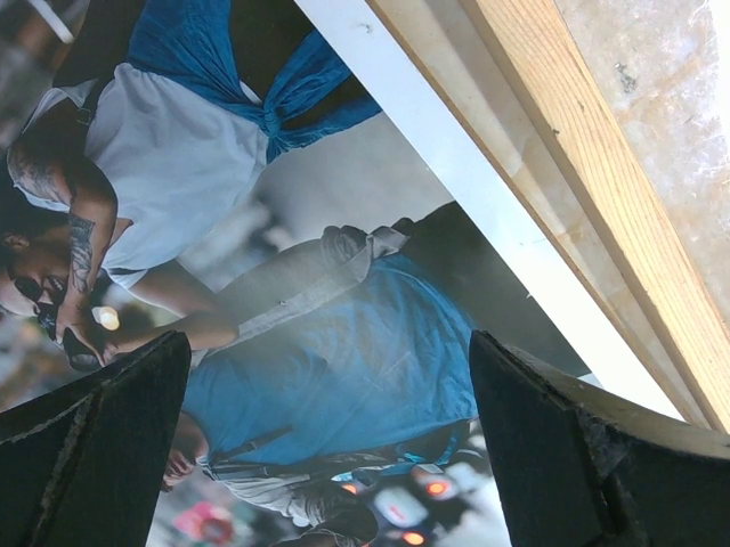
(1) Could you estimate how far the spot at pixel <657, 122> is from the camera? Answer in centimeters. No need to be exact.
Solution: 17
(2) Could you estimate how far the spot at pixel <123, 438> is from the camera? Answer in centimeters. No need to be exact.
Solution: 10
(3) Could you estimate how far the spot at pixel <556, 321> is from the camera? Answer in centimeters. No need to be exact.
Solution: 19
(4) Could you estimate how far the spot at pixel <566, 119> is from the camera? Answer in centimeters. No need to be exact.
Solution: 15
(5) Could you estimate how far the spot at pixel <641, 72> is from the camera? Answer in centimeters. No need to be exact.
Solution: 16
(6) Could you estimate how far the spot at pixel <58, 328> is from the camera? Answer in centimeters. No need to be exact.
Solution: 20
